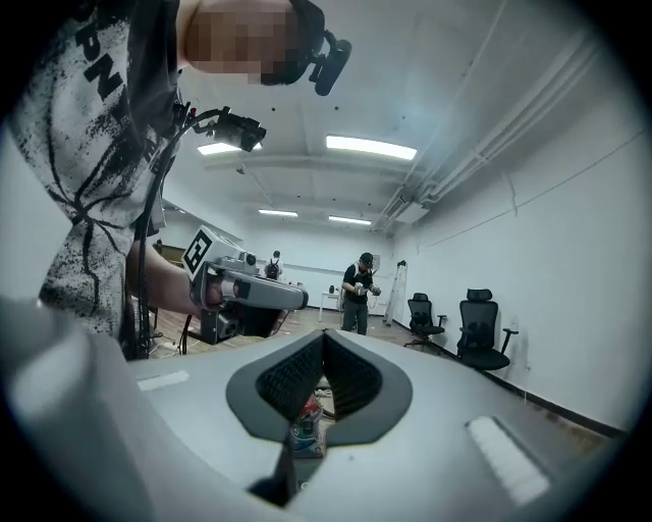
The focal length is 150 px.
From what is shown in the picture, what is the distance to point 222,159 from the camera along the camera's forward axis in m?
3.230

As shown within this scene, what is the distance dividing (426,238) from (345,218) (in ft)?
7.798

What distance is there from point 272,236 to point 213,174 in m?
3.288

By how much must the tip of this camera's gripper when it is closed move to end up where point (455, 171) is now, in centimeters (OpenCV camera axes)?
(194.2, -133.5, 162.3)

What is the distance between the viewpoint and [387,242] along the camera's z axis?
6.140 m

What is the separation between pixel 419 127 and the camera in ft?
6.488

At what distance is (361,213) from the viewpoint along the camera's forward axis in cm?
514.1

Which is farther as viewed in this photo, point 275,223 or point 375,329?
point 275,223

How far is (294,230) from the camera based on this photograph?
6379 mm

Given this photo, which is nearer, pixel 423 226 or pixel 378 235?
pixel 423 226

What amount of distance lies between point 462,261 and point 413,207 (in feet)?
5.535

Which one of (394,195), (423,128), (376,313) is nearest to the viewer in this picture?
(423,128)

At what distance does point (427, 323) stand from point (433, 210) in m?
2.700

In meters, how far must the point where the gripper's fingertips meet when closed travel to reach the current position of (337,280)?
6.074

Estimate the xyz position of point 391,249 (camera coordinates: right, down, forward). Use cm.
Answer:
(266.9, -30.5, 609.7)

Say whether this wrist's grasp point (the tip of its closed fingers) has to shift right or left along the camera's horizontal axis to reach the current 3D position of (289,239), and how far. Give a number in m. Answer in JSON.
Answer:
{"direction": "left", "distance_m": 1.605}

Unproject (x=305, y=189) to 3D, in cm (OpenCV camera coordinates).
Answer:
(-69.1, -205.6, 440.4)

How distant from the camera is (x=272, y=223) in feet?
21.114

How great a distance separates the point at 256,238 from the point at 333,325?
4916 mm

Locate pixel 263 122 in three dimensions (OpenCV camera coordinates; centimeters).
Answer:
(-127.3, -264.3, 231.3)

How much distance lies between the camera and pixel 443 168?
2382 millimetres

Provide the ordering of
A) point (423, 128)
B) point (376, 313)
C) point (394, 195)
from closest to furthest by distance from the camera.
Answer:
1. point (423, 128)
2. point (394, 195)
3. point (376, 313)

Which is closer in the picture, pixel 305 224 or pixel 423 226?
pixel 423 226

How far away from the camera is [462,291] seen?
7.046ft

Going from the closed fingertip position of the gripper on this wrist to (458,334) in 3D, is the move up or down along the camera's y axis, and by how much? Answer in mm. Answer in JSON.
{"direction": "down", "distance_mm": 1296}

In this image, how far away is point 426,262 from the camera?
3478 millimetres

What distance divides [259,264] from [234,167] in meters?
3.985
